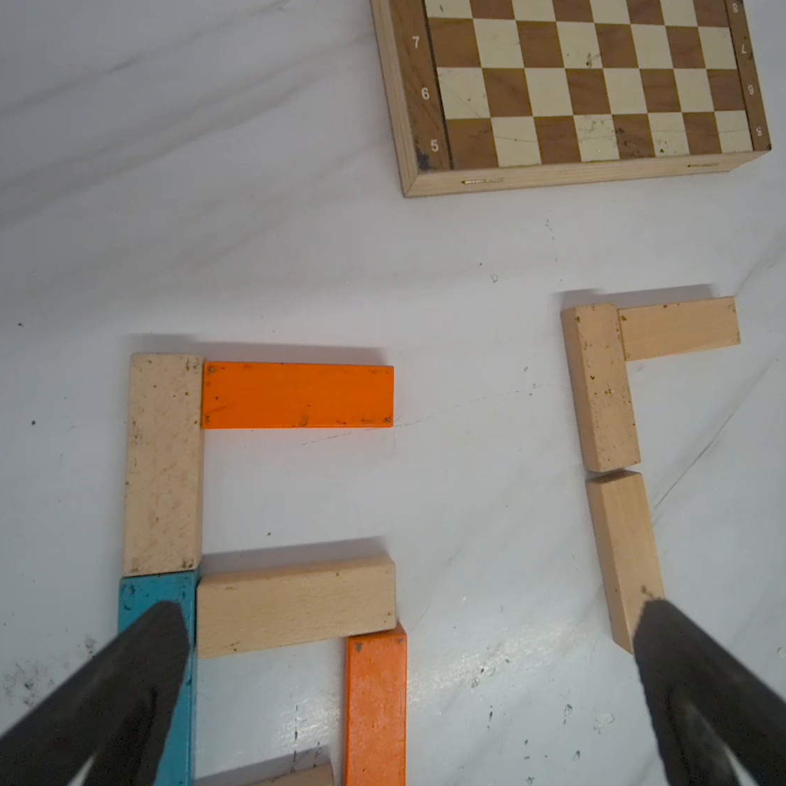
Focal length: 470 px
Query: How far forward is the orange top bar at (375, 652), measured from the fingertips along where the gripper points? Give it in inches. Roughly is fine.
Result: 3 in
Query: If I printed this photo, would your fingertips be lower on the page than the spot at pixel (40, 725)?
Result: no
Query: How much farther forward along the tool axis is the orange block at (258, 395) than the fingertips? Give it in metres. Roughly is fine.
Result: 0.13 m
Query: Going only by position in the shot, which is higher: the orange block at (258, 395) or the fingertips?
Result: the orange block at (258, 395)
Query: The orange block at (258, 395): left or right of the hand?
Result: left
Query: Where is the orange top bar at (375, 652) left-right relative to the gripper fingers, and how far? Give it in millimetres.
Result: left: 18 mm
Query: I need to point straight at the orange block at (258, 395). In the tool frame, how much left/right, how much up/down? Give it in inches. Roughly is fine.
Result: left: 3 in and down: 1 in
